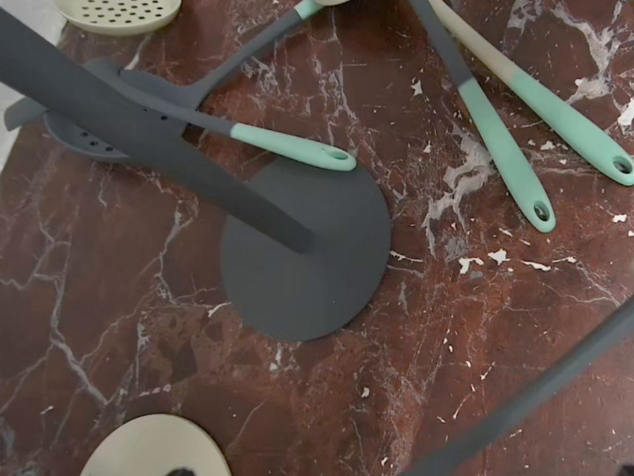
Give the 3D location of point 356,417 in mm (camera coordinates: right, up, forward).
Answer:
(29, -115, 304)

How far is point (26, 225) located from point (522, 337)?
1.481ft

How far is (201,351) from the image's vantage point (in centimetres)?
36.8

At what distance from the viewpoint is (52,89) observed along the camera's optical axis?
17.6 cm

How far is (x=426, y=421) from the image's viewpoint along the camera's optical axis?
0.283m

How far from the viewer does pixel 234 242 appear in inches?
14.70

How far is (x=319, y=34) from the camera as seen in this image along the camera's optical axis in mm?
395

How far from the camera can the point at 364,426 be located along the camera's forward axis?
11.84 inches

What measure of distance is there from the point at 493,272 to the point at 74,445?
34.8cm

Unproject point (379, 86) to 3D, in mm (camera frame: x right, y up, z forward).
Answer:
(53, 115, 358)

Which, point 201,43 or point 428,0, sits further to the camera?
point 201,43

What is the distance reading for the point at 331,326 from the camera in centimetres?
32.3

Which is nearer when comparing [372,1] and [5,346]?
[372,1]

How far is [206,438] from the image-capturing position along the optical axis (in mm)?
343

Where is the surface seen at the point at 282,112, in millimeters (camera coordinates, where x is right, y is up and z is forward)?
(-25, 100, 391)

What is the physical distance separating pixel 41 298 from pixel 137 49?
0.233m

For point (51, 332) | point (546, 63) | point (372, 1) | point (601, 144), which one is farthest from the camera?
point (51, 332)

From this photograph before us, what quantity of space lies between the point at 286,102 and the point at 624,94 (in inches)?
10.42

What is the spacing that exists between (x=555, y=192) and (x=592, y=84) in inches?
3.21

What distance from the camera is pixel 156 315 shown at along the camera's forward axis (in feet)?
1.290

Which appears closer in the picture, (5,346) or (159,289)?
(159,289)

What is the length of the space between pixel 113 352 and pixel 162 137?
0.246 meters

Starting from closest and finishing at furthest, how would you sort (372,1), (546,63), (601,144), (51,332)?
(601,144)
(546,63)
(372,1)
(51,332)
